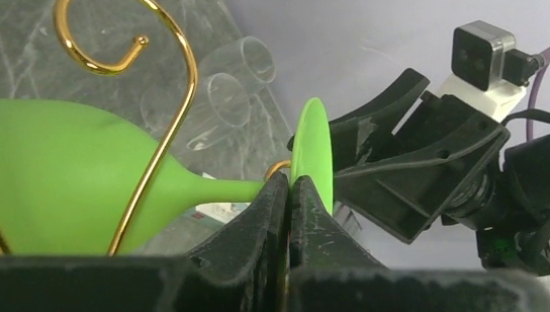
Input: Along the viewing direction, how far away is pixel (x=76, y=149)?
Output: The camera is 18.2 cm from pixel (x=76, y=149).
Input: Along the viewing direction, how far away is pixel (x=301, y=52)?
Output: The camera is 80.2 cm from pixel (x=301, y=52).
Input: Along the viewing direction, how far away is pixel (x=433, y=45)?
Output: The camera is 68.5 cm from pixel (x=433, y=45).
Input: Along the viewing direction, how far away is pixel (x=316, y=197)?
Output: The camera is 11.4 cm from pixel (x=316, y=197).
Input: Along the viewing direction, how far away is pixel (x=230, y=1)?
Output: The camera is 82.7 cm from pixel (x=230, y=1).
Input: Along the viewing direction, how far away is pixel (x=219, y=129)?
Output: The camera is 44.6 cm from pixel (x=219, y=129).
